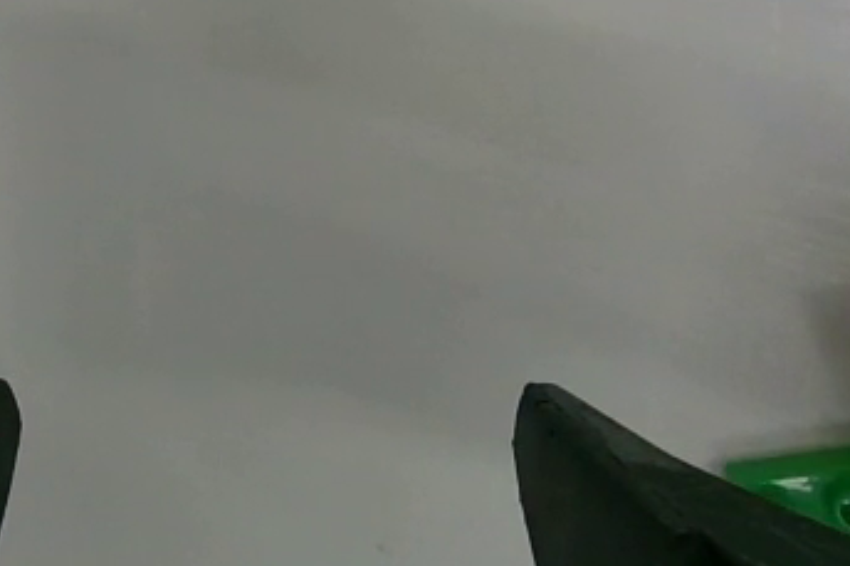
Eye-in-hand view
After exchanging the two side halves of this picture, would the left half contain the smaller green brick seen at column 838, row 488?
yes
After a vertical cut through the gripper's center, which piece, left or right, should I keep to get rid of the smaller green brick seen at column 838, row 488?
left
